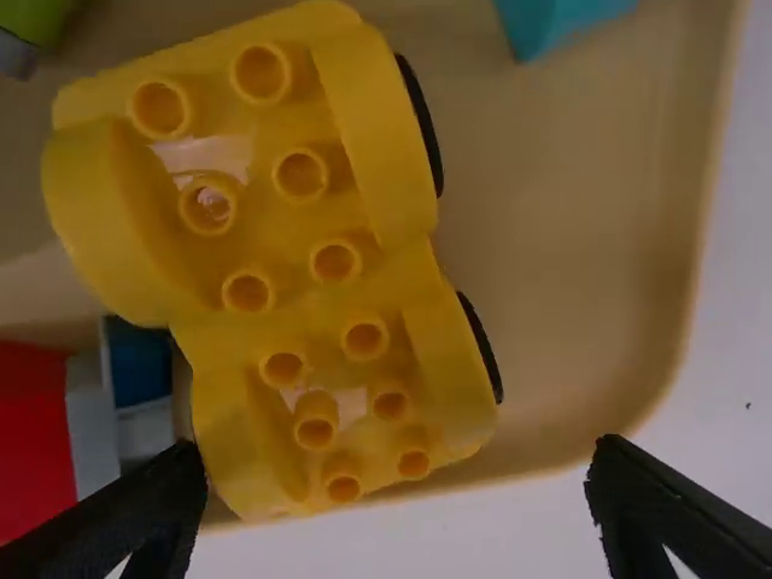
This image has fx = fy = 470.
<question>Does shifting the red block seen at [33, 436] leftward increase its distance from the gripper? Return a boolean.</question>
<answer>true</answer>
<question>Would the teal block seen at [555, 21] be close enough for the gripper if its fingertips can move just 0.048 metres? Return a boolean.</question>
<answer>false</answer>
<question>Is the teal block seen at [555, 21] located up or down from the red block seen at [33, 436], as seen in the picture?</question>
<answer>up</answer>
